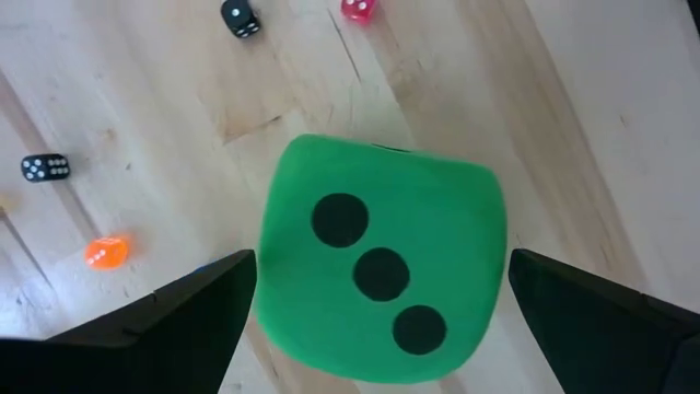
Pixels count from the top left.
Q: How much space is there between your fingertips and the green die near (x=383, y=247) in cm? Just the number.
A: 0.5
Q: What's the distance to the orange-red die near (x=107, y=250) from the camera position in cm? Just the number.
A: 18.4
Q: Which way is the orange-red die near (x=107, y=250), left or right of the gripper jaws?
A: left
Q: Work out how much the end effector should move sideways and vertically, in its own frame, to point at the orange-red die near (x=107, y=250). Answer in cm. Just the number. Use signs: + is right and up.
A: (-13.9, -3.2)
